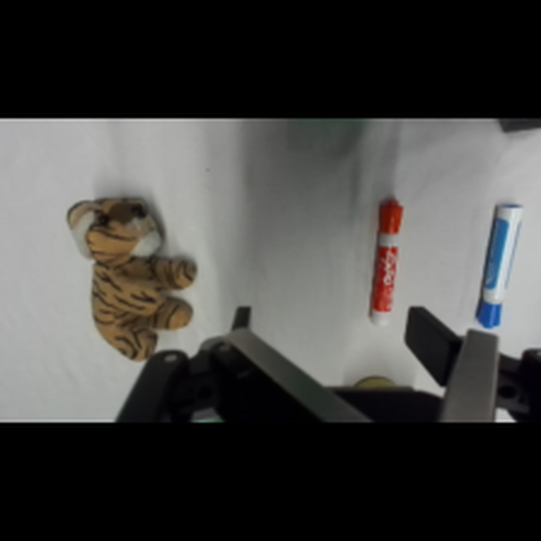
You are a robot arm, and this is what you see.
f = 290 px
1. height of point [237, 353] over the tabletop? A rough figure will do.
about 20 centimetres
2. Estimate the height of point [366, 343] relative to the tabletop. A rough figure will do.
about 0 centimetres
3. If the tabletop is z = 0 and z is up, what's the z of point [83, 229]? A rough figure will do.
about 5 centimetres
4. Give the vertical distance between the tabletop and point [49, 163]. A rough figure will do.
about 0 centimetres
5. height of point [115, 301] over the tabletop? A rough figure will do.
about 6 centimetres
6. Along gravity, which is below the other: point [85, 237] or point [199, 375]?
point [85, 237]
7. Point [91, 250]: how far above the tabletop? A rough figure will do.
about 5 centimetres
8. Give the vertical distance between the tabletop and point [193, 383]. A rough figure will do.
about 20 centimetres
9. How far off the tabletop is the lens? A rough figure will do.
about 28 centimetres
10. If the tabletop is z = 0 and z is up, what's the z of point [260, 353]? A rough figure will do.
about 20 centimetres
